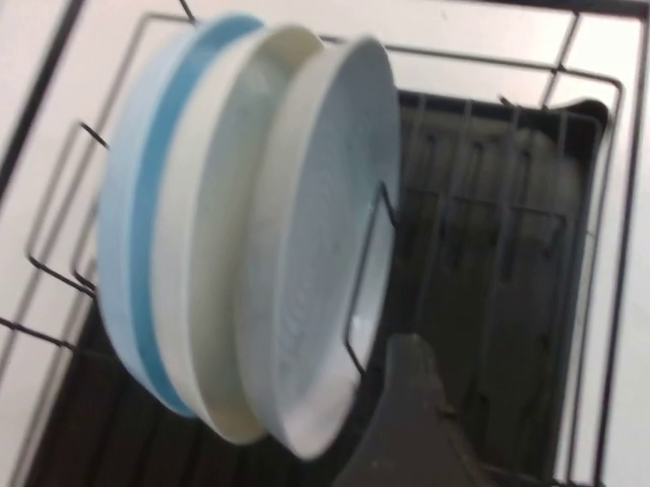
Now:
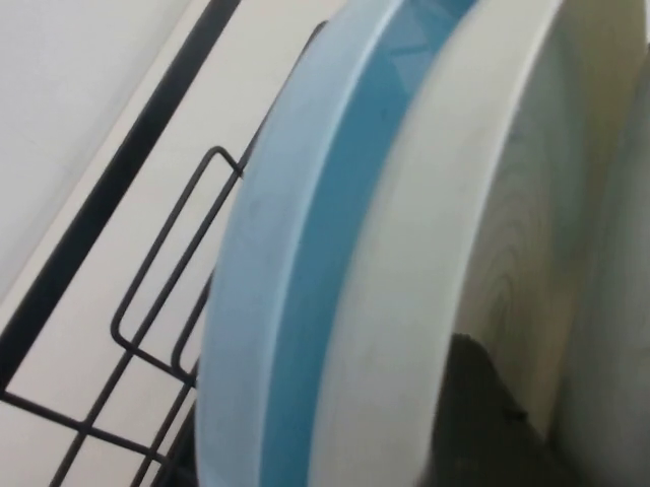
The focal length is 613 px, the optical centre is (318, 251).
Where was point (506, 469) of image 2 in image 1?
on the gripper
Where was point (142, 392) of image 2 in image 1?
[38, 316]
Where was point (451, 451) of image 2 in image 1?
on the gripper
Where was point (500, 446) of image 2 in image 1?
on the gripper
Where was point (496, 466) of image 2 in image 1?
on the gripper
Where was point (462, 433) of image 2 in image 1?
on the gripper
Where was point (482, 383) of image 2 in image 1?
on the gripper
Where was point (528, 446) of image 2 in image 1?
on the gripper
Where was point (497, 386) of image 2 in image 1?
on the gripper
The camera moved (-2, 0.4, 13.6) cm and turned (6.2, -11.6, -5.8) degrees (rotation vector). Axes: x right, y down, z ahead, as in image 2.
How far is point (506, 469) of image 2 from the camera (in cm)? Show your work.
Same point in image 1: it moves with the camera, so can't triangulate
Depth ≈ 6.9 cm
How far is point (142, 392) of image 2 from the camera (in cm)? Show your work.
Same point in image 1: (38, 316)
Lens distortion: small
Corrected for the turn = (38, 316) rotated by (-6.2, 11.6, 5.8) degrees = (166, 356)
Shift in y = 356 − 392 = -36 px
Pixels from centre = 356 − 251 = 105 px
Depth = (focal length × move down − pixels from centre × move ahead) ÷ shift = (613 × 0.4 − 105 × 13.6) ÷ (-36) = (245.2 − 1428) ÷ (-36) = -1182.8 ÷ (-36) = 32.9 cm
